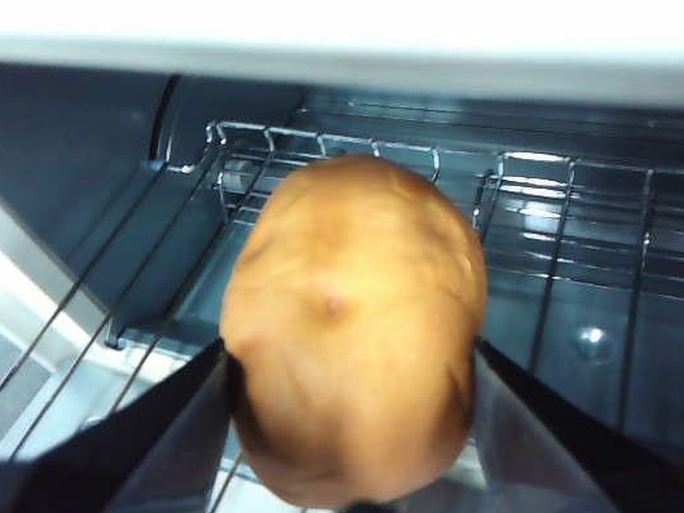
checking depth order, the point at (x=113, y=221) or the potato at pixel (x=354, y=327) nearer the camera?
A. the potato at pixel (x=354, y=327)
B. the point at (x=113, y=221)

A.

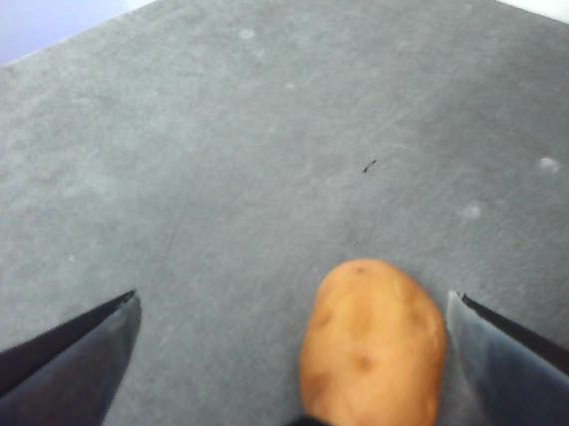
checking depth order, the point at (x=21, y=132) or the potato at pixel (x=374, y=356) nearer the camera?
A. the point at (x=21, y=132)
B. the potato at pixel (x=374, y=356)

B.

